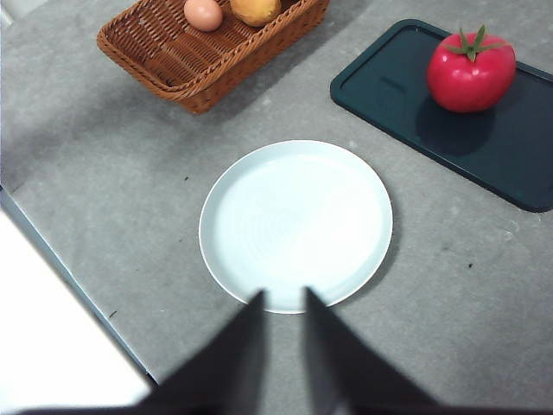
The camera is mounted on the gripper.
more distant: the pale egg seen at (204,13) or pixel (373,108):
The pale egg seen at (204,13).
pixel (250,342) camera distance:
8.7 cm.
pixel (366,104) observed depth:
44.5 cm.
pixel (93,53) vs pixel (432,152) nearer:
Pixel (432,152).
